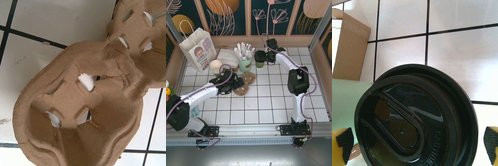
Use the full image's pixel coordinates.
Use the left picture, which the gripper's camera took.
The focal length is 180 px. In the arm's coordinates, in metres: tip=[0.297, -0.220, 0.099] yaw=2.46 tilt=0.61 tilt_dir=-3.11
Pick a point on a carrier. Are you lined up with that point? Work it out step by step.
Carrier: at (108, 82)
Spot straight below the gripper: (42, 99)
Error right in the picture ≈ 0.060 m
Error up in the picture ≈ 0.015 m
Picture right, in the arm's axes = (cos(yaw), sin(yaw)) = (cos(2.46), sin(2.46)) = (-0.777, 0.630)
Picture up, in the arm's axes = (-sin(yaw), cos(yaw)) = (-0.630, -0.777)
Move = error right × picture right + error up × picture up = 0.060 × (-0.777, 0.630) + 0.015 × (-0.630, -0.777) = (-0.056, 0.026) m
New position = tip + move = (0.297, -0.220) + (-0.056, 0.026) = (0.241, -0.194) m
Length of the move = √((-0.056)² + 0.026²) = 0.062 m
Lined up (within 0.02 m)? 0.062 ≥ 0.02, so no
